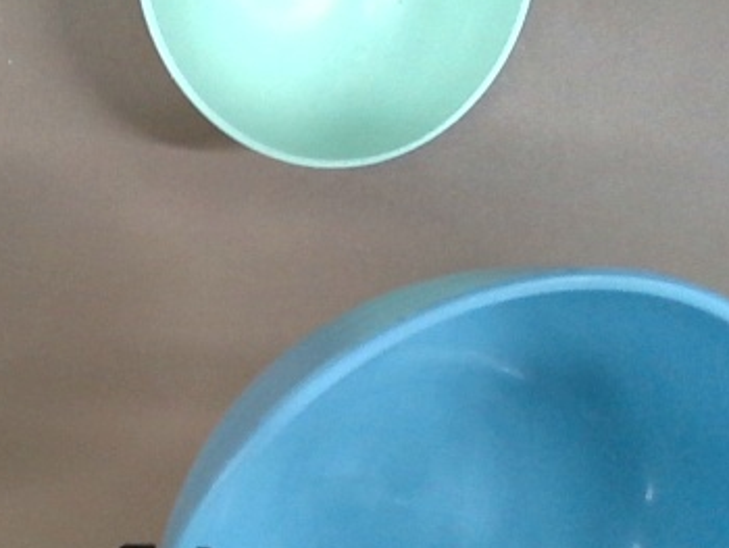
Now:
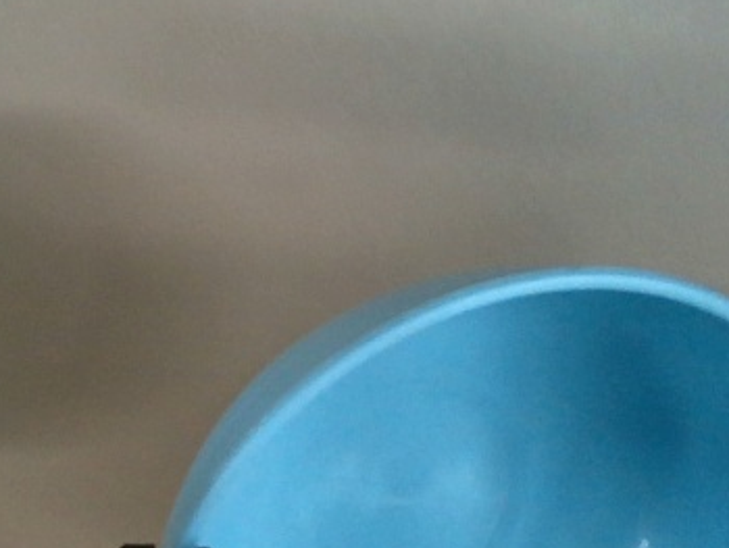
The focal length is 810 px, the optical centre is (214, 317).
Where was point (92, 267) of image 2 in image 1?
hidden
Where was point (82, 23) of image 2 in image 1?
hidden
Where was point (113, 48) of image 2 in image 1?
hidden
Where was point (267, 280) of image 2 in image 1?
hidden
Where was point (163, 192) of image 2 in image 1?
hidden
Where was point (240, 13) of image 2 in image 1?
hidden
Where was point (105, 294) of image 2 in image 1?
out of view
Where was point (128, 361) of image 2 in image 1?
out of view
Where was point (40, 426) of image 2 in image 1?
out of view
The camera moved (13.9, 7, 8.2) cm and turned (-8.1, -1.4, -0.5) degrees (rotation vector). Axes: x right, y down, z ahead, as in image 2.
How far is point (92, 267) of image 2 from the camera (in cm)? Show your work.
Match in image 1: hidden, so can't triangulate
Estimated depth ≈ 32.1 cm
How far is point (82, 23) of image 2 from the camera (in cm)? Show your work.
Match in image 1: hidden, so can't triangulate
Estimated depth ≈ 28.2 cm
